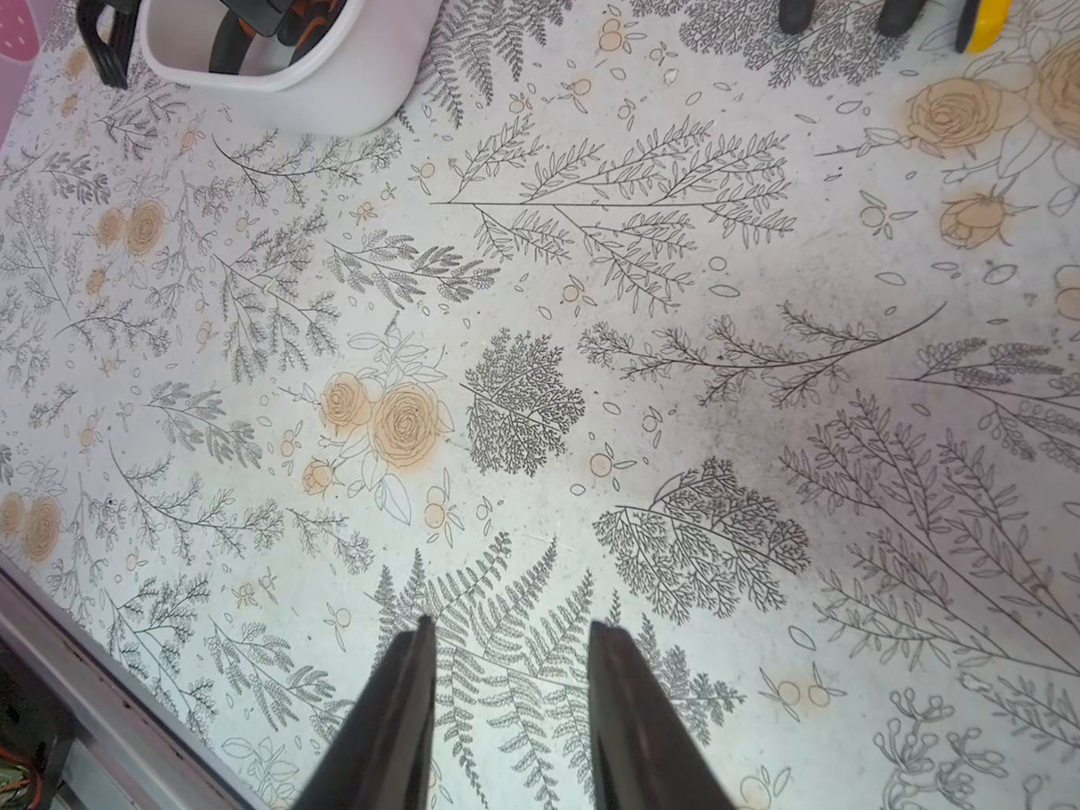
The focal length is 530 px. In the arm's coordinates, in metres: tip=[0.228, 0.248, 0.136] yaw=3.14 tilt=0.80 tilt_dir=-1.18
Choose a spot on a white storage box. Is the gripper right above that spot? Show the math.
White storage box: at (335, 94)
Where the gripper would land: (623, 583)
Offset right in the image ≈ -0.122 m
Offset up in the image ≈ 0.212 m
Image right, in the arm's axes = (cos(yaw), sin(yaw)) = (cos(3.14), sin(3.14)) = (-1.000, 0.002)
Image up, in the arm's axes = (-sin(yaw), cos(yaw)) = (-0.002, -1.000)
Move = offset right × image right + offset up × image up = -0.122 × (-1.000, 0.002) + 0.212 × (-0.002, -1.000) = (0.122, -0.212) m
Goal = tip + move = (0.228, 0.248) + (0.122, -0.212) = (0.350, 0.036) m
Distance to move = √(0.122² + (-0.212)²) = 0.245 m
Lined up (within 0.02 m)? 0.245 ≥ 0.02, so no
